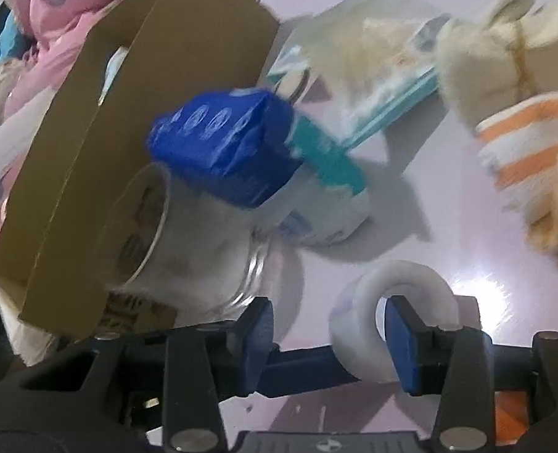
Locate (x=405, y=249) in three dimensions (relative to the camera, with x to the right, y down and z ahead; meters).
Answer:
(0.059, 0.011, 0.210)

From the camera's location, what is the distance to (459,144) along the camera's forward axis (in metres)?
0.209

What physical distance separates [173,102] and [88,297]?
14.5 cm

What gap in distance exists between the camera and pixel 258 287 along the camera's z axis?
27.0cm

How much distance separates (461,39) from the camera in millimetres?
156

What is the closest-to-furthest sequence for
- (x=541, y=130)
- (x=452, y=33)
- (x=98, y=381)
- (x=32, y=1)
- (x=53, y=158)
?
(x=98, y=381) < (x=541, y=130) < (x=452, y=33) < (x=53, y=158) < (x=32, y=1)

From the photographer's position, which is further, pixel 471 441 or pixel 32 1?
pixel 32 1

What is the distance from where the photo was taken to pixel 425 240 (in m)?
0.204

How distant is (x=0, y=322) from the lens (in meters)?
0.151

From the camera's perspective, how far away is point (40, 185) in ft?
1.416

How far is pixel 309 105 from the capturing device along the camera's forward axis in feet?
1.002

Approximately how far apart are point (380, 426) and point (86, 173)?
0.718ft

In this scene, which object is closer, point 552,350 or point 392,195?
point 552,350

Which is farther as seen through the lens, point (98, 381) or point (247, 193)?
point (247, 193)

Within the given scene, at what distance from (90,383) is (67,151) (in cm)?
43.6

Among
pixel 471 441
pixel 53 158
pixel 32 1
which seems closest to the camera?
pixel 471 441

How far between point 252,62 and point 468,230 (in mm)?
246

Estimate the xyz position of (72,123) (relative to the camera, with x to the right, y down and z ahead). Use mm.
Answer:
(-225, -106, 451)

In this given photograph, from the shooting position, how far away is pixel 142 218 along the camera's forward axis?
0.293 meters

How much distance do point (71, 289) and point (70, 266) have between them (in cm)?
1.4

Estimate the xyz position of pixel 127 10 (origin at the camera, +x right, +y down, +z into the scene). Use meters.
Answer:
(-0.162, -0.218, 0.421)

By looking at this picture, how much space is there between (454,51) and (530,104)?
4.0 cm

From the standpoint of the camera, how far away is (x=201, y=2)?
1.060 feet
